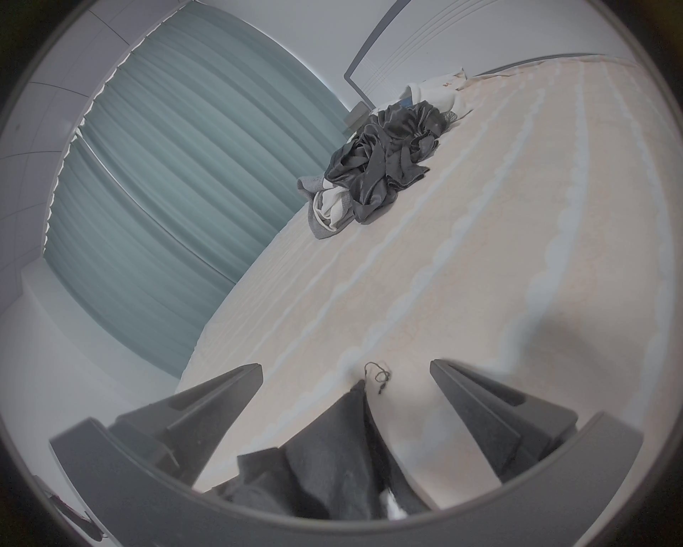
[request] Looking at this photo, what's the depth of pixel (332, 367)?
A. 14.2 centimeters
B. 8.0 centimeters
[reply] A
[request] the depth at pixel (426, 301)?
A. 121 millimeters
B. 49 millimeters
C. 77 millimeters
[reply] A
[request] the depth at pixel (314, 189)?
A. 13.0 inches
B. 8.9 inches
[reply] A
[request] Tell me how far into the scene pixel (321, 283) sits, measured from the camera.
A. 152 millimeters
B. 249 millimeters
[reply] B
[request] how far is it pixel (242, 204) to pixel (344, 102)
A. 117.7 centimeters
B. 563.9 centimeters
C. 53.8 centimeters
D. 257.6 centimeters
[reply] A
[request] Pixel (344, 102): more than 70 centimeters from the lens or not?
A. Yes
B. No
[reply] A
